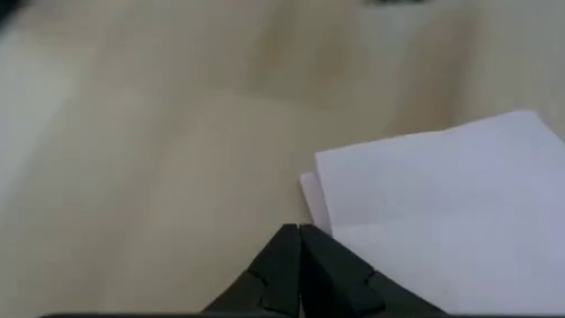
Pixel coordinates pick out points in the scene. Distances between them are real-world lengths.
Let me check the distance from point [316, 130] to point [121, 125]. Roughly is fine. Answer: approximately 0.06 m
How far away does point [31, 267] sit from the point where this was shot? Roughly is fine. Answer: approximately 0.10 m
I want to know how far point [123, 107] is from point [492, 271]. Roughly is fine. Answer: approximately 0.12 m
Distance of point [236, 122] from the lens? Roughly is fine. Answer: approximately 0.12 m
